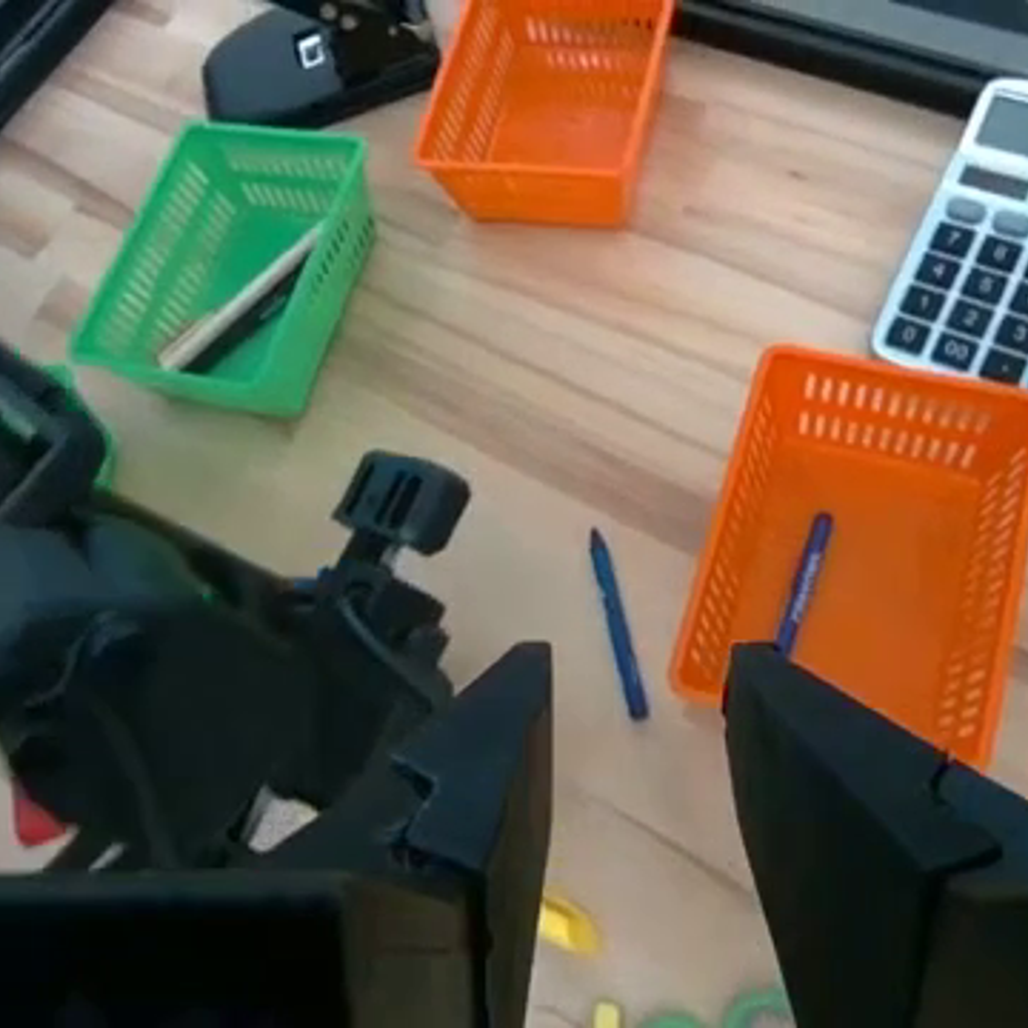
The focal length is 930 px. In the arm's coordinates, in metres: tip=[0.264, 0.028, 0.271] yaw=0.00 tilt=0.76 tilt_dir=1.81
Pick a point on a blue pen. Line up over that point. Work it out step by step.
Blue pen: pixel (803, 583)
Going straight down, the gripper lands at: (746, 827)
Error right in the picture: about 0.031 m
Error up in the picture: about 0.098 m
Picture right, in the arm's axes = (cos(yaw), sin(yaw)) = (cos(0.00), sin(0.00)) = (1.000, 0.000)
Picture up, in the arm's axes = (-sin(yaw), cos(yaw)) = (0.000, 1.000)
Move = error right * picture right + error up * picture up = 0.031 * (1.000, 0.000) + 0.098 * (0.000, 1.000) = (0.031, 0.098) m
Target = tip + move = (0.264, 0.028) + (0.031, 0.098) = (0.295, 0.126) m
Distance to move = sqrt(0.031^2 + 0.098^2) = 0.103 m
Lined up before the move (within 0.02 m)? 0.103 >= 0.02, so no
